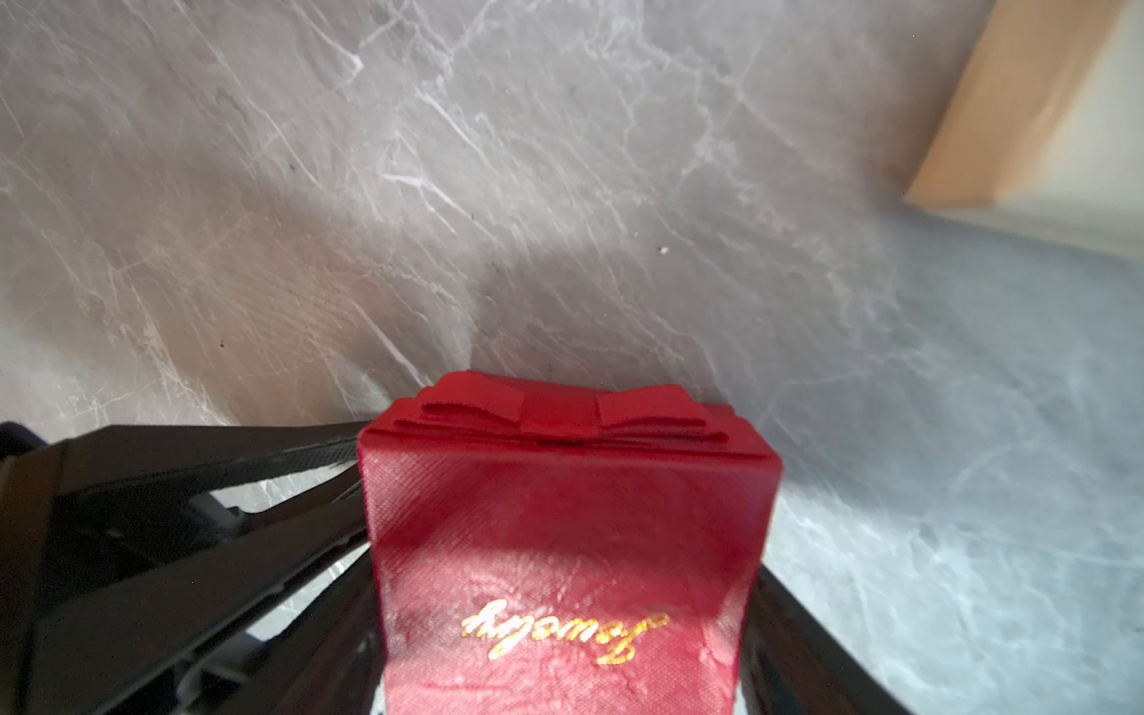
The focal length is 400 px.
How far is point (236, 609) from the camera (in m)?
0.08
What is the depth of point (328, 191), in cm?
12.8
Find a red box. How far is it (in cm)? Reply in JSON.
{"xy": [569, 512], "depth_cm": 8.1}
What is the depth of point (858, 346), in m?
0.10
